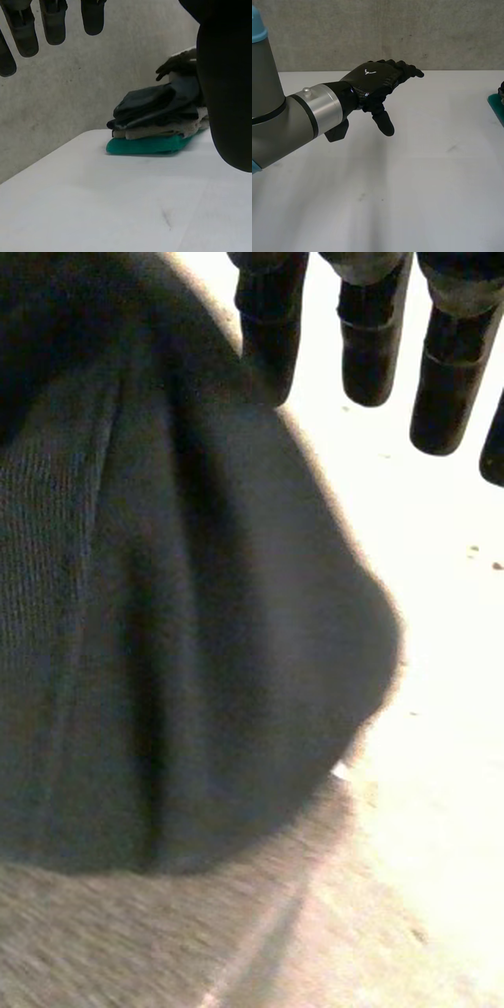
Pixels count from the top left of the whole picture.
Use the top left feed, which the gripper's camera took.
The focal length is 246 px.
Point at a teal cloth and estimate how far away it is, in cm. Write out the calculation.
Position in the image: (148, 145)
Edge pixels: (106, 147), (187, 143)
Size in pixels = √((187 - 106)² + (147 - 143)²) = 81 px
Physical size ≈ 21.0 cm
Depth = focal length × physical size / size in pixels = 246 × 21.0 / 81 = 63.8 cm
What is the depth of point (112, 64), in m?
1.16
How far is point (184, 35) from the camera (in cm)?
196.8
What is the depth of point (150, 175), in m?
0.53
